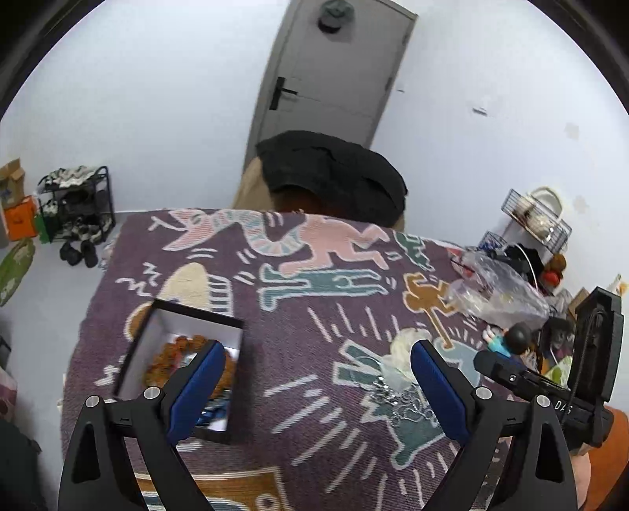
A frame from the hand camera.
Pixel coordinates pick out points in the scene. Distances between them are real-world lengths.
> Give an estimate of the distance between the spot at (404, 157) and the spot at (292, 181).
108.4 centimeters
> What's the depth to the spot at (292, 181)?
58.3 centimeters
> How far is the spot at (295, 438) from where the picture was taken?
20.1 centimeters
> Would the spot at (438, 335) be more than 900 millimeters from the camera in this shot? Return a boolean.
false
